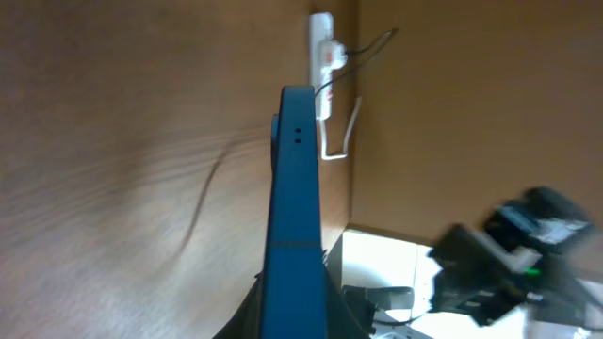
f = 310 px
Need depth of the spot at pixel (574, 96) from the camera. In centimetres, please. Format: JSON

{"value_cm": 73.9}

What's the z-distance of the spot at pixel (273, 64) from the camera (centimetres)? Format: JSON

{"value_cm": 47.9}

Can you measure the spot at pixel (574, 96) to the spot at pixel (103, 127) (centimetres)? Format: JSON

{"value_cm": 97.3}

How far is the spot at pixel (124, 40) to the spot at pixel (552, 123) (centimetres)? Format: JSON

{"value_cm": 93.9}

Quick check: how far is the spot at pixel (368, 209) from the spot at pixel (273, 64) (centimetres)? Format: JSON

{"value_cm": 69.7}

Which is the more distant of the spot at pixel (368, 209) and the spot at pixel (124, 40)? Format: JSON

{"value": "spot at pixel (368, 209)"}

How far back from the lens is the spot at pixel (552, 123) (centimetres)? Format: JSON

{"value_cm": 76.8}

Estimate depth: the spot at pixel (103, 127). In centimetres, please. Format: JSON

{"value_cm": 24.0}

